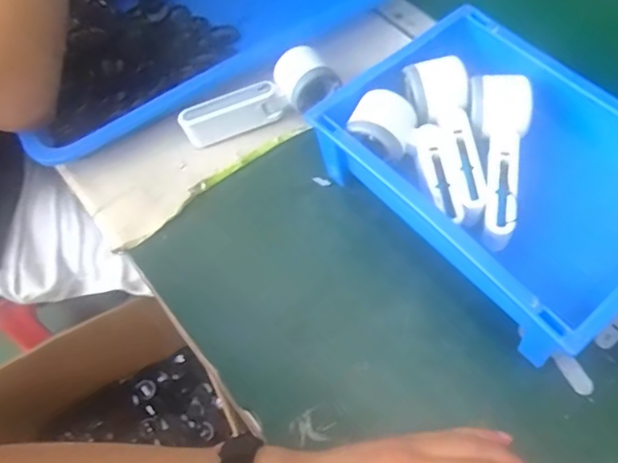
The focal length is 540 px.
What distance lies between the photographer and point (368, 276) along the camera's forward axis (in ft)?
1.589

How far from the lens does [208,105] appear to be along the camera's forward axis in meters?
0.589

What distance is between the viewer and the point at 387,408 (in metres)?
0.425

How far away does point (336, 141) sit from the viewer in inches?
19.04

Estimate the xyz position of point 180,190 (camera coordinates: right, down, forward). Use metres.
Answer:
(-0.127, -0.040, 0.569)

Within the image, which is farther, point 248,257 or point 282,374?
point 248,257

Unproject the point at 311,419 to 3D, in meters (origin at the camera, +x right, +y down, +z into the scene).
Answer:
(0.004, 0.155, 0.433)

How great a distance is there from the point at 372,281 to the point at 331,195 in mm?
109

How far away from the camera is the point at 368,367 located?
1.458 feet

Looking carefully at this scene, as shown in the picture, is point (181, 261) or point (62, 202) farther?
point (62, 202)

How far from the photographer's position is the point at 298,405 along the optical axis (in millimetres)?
442

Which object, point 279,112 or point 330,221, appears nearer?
point 330,221

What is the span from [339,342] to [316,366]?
0.091 feet

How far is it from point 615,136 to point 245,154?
1.199 feet

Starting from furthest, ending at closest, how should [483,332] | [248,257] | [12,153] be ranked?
[12,153] → [248,257] → [483,332]

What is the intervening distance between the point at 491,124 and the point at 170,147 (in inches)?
13.00

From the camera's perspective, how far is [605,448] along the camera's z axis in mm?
381

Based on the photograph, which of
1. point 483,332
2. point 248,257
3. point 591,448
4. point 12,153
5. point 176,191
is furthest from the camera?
point 12,153

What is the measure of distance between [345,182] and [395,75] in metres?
0.113

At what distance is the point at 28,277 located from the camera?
849 mm

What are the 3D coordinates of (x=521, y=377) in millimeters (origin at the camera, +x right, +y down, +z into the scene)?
(175, 120, 416)

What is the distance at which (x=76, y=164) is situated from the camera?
60.1 cm

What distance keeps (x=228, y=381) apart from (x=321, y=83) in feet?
1.020
